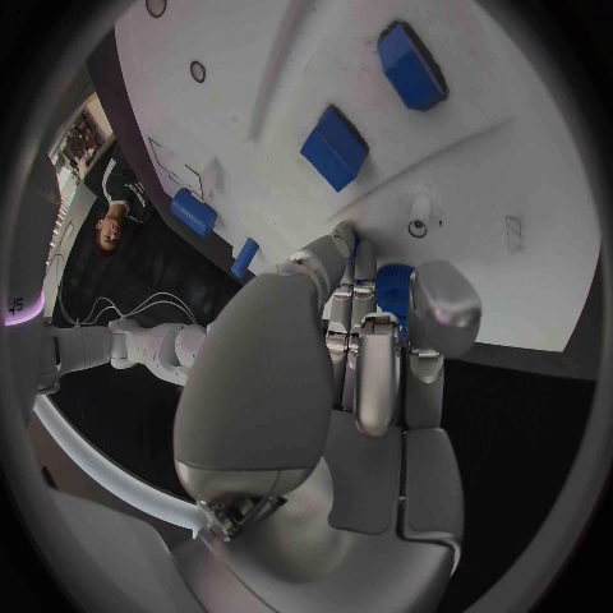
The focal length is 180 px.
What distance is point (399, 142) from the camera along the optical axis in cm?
5.1

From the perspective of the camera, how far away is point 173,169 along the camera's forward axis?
0.126 m

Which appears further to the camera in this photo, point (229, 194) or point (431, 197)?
point (229, 194)

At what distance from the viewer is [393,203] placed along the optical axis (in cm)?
8.2

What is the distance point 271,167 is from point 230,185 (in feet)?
0.261

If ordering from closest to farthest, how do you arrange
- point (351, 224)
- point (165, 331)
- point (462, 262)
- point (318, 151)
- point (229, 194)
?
point (318, 151), point (462, 262), point (351, 224), point (229, 194), point (165, 331)

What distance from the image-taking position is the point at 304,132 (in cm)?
6.6

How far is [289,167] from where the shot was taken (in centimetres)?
8.9

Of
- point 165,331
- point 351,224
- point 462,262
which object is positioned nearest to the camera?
point 462,262

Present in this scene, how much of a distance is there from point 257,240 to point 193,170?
9.3cm

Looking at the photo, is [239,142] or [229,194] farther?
[229,194]

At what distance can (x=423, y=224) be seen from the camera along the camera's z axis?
0.065 meters

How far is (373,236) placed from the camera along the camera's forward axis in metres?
0.112

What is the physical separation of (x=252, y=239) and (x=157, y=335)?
13.51 inches

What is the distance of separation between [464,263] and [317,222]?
4.03 inches

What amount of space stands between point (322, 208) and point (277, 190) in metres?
0.042

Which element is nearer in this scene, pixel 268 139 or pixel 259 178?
pixel 268 139

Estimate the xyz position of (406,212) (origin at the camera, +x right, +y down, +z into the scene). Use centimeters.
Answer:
(5.4, -4.2, 8.2)

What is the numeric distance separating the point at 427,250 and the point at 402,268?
2.4cm

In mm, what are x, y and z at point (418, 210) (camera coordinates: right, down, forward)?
(52, -37, 68)

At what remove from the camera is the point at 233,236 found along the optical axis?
0.256 metres

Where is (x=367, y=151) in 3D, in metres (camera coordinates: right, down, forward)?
(0.025, -0.054, 0.061)

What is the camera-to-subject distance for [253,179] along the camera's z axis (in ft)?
0.412
